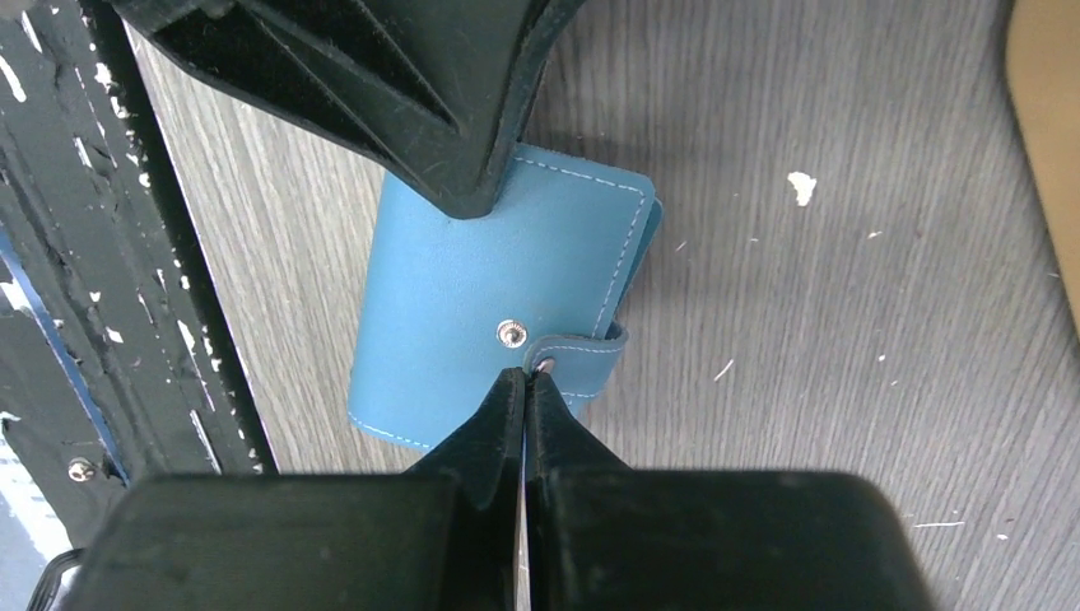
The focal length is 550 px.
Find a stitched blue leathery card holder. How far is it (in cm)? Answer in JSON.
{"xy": [497, 289], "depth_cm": 14.9}
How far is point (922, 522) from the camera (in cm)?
21.1
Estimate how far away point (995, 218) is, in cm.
15.6
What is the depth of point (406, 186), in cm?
14.2
